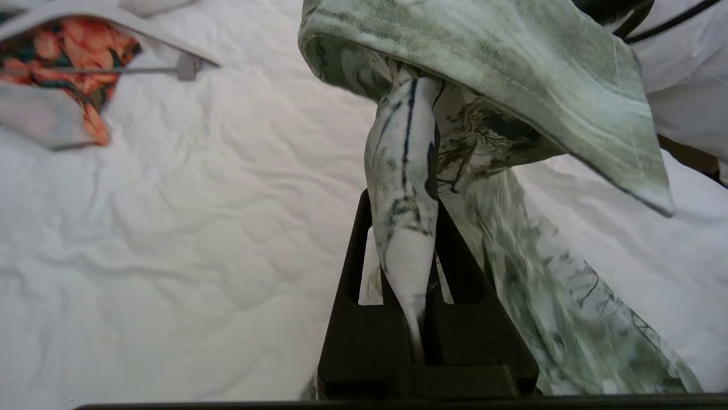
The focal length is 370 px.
Estimate the distance from the camera to the spot at (87,319). Use a full sentence.

In this image, the depth of the spot at (87,319) is roughly 0.459 m.

Can you tell if the spot at (689,127) is closer to the camera than the spot at (18,95)? Answer yes or no.

No.

I'm trying to figure out if the spot at (68,113) or the spot at (131,327) is closer to the camera. Which? Use a full sentence.

Of the spot at (68,113) and the spot at (131,327), the lower depth value goes to the spot at (131,327).

Tell me if the spot at (671,285) is farther away than the spot at (119,119). Answer yes or no.

No.

